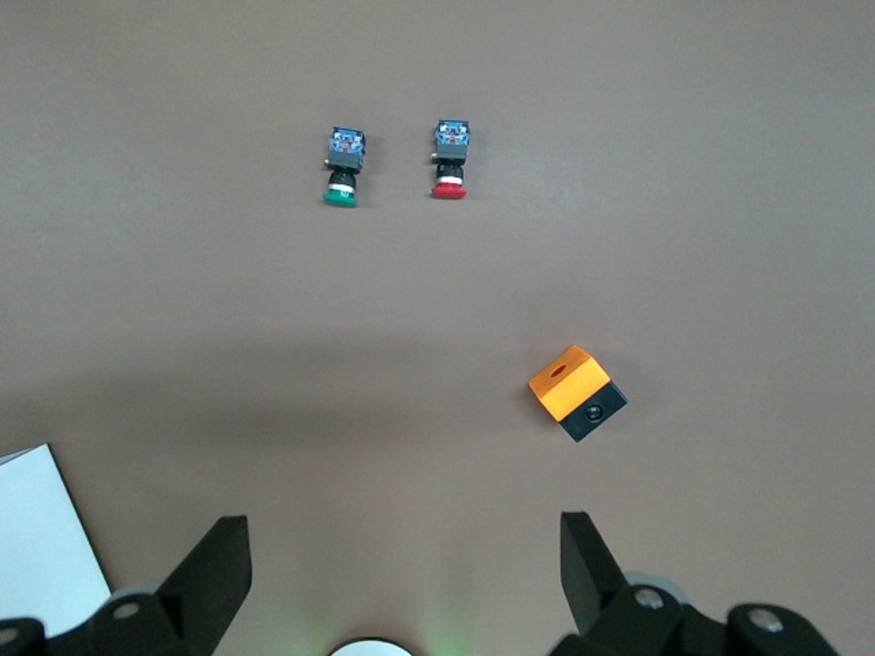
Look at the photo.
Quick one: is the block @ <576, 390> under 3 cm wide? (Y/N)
N

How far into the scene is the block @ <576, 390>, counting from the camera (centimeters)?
It's roughly 55.5 cm from the lens.

